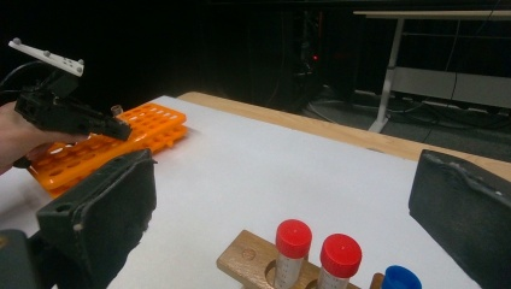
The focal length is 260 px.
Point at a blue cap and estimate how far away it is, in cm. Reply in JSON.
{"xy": [394, 273], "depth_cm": 13.3}
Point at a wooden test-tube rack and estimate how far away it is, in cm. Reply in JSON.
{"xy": [245, 261], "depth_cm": 18.7}
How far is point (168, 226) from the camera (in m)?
0.328
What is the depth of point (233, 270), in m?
0.182
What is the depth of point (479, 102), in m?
1.393
